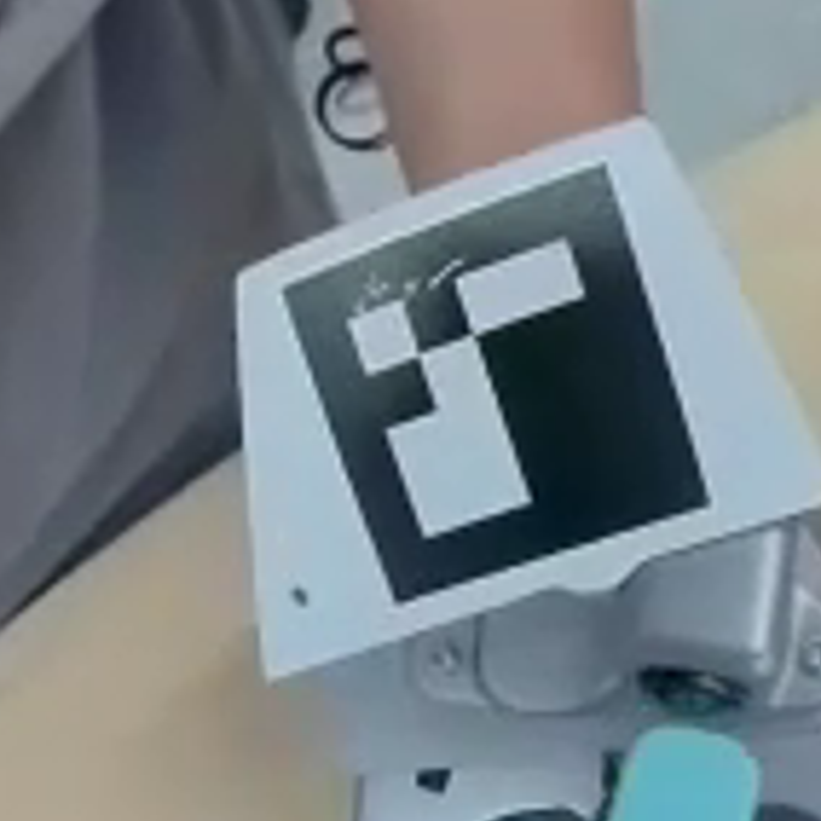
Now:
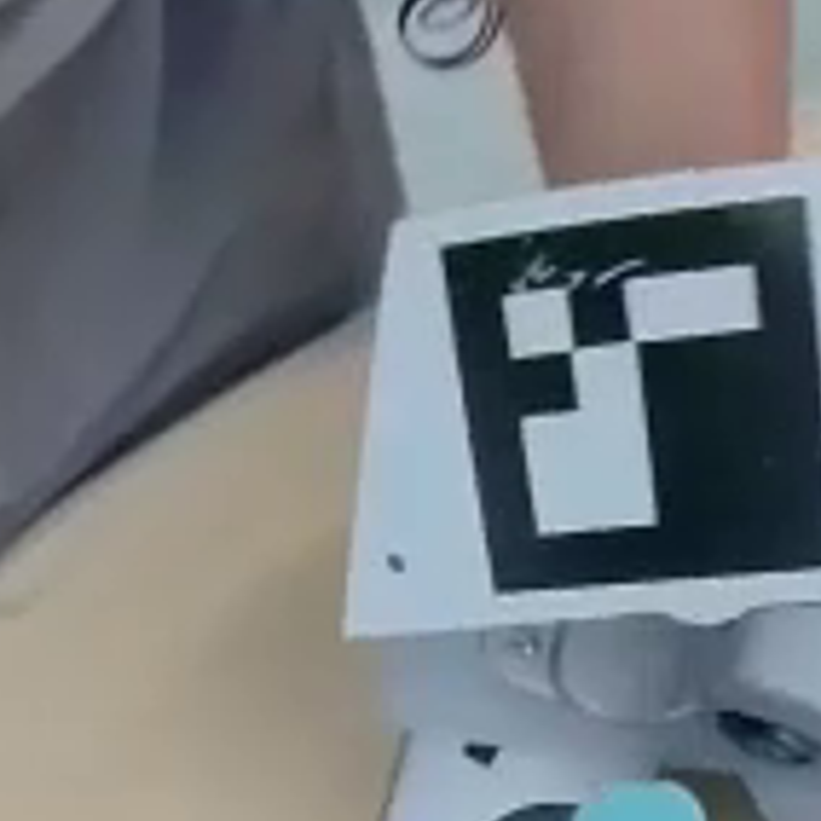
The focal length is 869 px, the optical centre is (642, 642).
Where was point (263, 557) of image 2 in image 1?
[235, 632]
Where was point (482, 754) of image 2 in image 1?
[435, 780]
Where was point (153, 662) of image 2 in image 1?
[133, 741]
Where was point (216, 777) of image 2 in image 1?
out of view
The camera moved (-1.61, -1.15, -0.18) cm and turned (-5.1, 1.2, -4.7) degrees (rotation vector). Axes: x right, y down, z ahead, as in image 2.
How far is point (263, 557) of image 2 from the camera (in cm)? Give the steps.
Same point in image 1: (235, 632)
Lens distortion: too large to triangulate
Depth: about 28.8 cm
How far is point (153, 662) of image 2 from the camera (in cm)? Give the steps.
Same point in image 1: (133, 741)
Lens distortion: too large to triangulate
Depth: about 27.7 cm
